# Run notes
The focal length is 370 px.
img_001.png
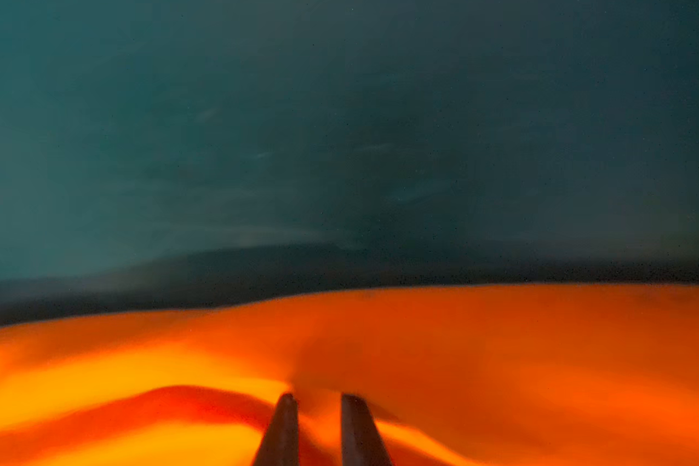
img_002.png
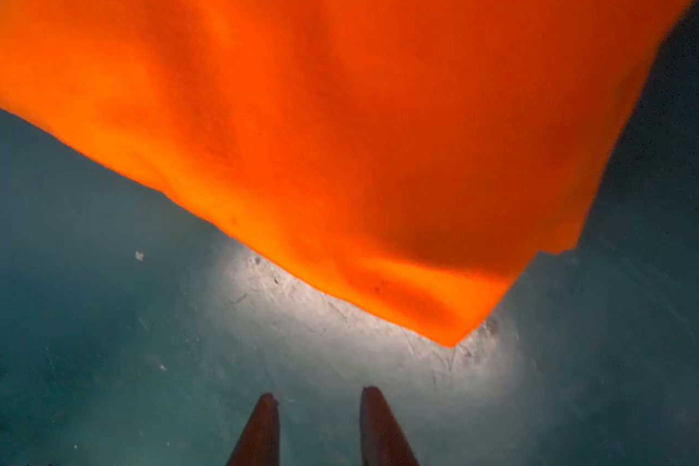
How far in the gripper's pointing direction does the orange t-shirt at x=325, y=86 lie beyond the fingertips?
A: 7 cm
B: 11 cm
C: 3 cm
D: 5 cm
D
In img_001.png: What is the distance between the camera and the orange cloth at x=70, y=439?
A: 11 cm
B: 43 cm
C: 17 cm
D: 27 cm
A
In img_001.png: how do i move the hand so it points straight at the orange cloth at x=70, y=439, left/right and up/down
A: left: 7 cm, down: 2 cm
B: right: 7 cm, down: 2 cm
A
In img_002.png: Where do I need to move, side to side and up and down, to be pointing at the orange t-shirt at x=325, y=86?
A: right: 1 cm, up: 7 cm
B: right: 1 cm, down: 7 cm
A
